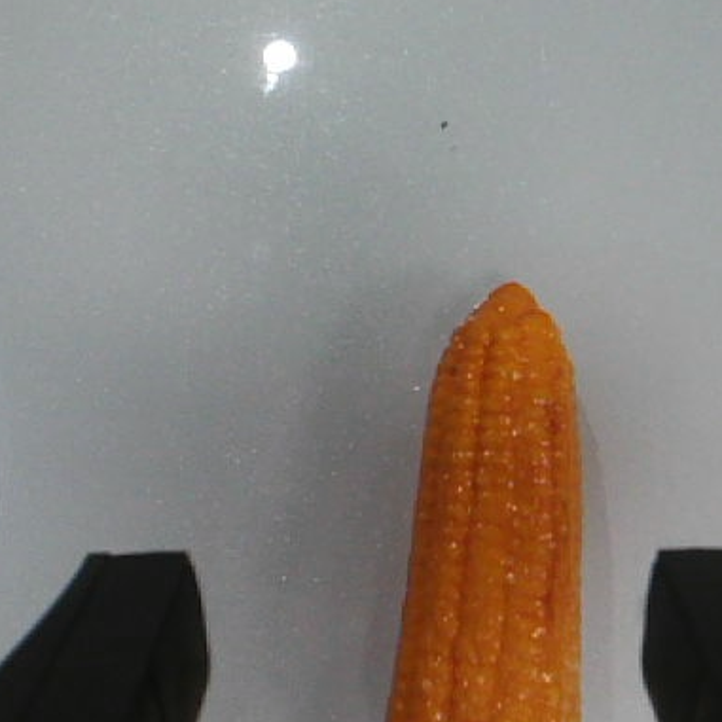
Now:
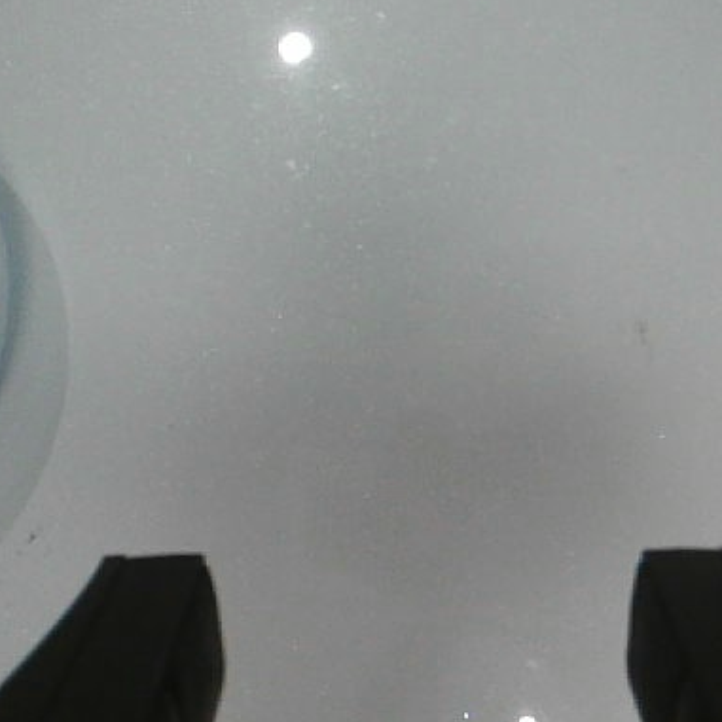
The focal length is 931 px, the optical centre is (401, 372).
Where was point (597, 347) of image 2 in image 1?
[593, 626]
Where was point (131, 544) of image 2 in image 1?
out of view
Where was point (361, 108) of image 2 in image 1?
[359, 314]
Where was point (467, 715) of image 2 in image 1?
out of view
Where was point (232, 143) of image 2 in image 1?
[210, 332]
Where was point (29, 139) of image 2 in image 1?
out of view
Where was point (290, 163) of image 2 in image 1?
[274, 365]
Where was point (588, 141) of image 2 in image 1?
[605, 388]
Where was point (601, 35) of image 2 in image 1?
[631, 271]
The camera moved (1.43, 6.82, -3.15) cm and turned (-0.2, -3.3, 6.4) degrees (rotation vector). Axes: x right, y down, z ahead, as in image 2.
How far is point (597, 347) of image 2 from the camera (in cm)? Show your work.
Match in image 1: (593, 626)
Lens distortion: small
Without the rotation = (593, 626) rotated by (0.2, 3.3, -6.4) degrees = (677, 600)
Shift in y = 600 - 347 = 253 px
Pixels from centre = 600 - 372 = 228 px
Depth = (focal length × move down - pixels from centre × move ahead) / shift = (931 × 6.82 - 228 × (-3.15)) / 253 = (6349.42 - (-718.2)) / 253 = 7067.62 / 253 = 27.9 cm
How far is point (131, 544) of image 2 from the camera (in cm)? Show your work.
Match in image 1: out of view, so can't triangulate
Depth ≈ 29.3 cm
